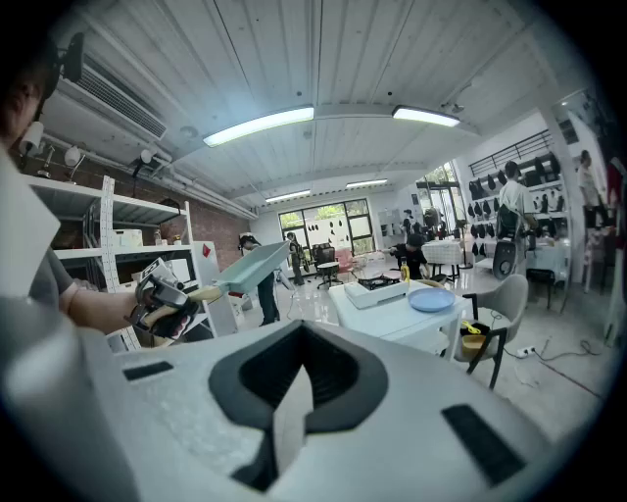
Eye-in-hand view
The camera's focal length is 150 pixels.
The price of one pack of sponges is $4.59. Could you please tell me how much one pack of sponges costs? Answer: One pack of sponges costs $4.59.
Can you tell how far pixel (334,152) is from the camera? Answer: 2.8 meters.
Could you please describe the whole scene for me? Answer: This is a wide fisheye view of a bright indoor workspace with a white ceiling, long ceiling lights and large windows at the far end. In the foreground is a grey device with a dark opening, and on the left a person is holding a gripper-like tool with a pale green object near it. Further back there are white shelves, a white table with a blue plate, chairs, and several people standing around the room.
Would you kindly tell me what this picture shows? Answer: It shows a fisheye view of a busy, workshop-like room with shelves, tables, chairs and several people, seen from behind a grey device in the foreground.
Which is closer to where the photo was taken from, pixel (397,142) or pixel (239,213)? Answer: Pixel (397,142).
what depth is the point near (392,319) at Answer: 0.6 meters.
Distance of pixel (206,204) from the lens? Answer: 3.0 meters.
